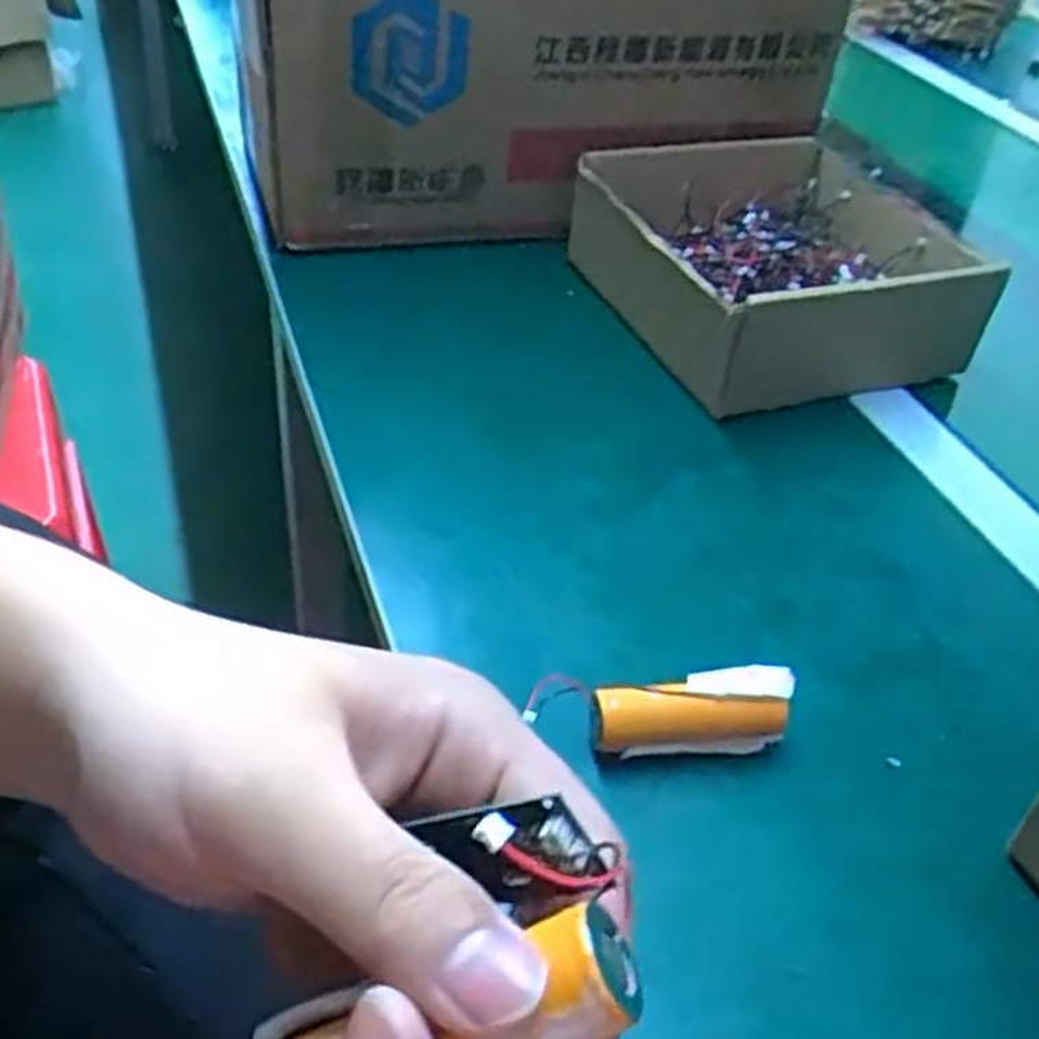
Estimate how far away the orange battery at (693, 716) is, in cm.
38.6
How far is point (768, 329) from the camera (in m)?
0.60
